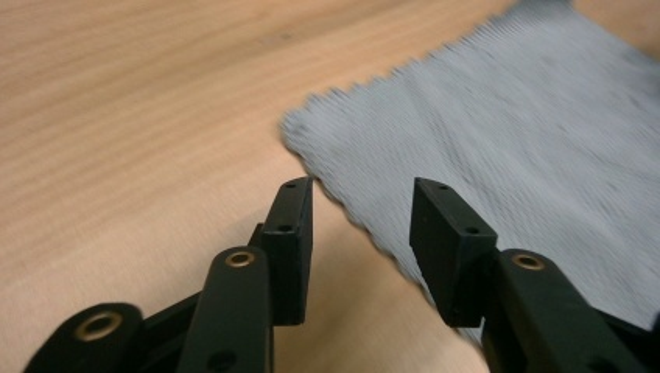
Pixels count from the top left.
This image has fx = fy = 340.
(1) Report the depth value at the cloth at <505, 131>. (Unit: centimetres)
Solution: approx. 16.8 cm
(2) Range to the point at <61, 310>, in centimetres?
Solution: approx. 10.1 cm
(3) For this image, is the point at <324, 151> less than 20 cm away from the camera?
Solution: yes
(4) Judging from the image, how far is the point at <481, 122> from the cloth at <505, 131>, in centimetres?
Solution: approx. 1.2 cm
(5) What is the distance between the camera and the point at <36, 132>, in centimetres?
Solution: approx. 12.8 cm
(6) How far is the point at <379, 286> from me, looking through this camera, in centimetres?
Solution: approx. 12.2 cm
